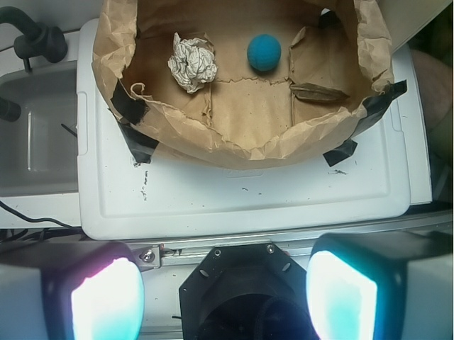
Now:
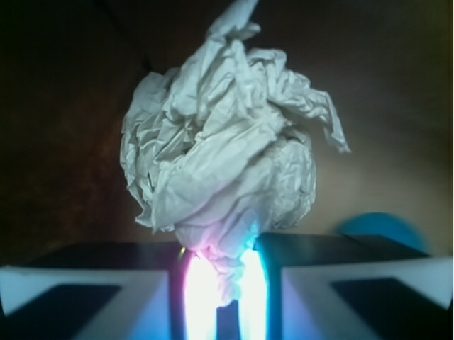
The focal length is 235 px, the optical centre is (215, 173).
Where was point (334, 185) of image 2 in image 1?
[230, 46]
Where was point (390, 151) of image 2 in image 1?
[246, 24]
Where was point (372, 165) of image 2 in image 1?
[241, 32]
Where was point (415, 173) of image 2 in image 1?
[260, 29]
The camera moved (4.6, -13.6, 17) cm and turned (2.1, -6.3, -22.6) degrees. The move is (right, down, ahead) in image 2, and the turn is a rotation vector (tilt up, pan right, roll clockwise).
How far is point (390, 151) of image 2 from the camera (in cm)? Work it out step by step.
Match in image 1: (246, 24)
Lens distortion: too large to triangulate
Depth by eye ~ 12.3 cm
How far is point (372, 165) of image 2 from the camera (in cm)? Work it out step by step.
Match in image 1: (241, 32)
Lens distortion: too large to triangulate
Depth by eye ~ 12.5 cm
